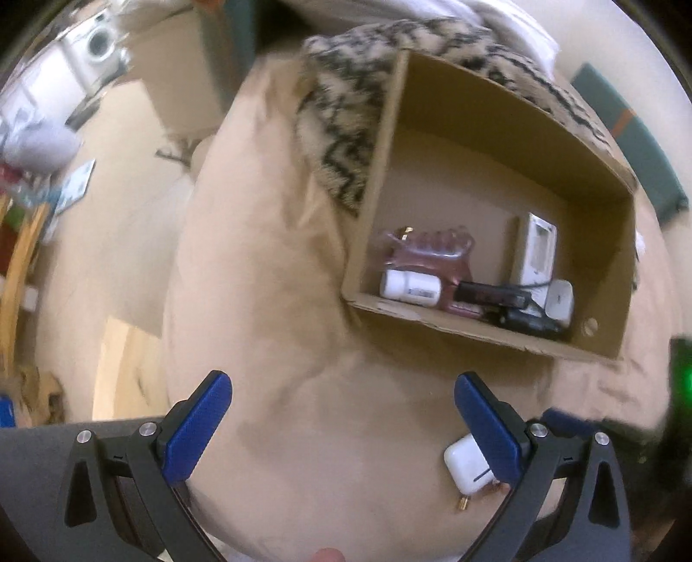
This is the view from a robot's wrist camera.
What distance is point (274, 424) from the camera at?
Approx. 7.6 in.
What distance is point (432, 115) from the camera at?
Approx. 7.7 in.
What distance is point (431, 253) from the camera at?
Approx. 9.2 in.
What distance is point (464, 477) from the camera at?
Approx. 6.8 in.
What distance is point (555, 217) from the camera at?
Approx. 9.4 in.
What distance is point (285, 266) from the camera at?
Approx. 9.0 in.
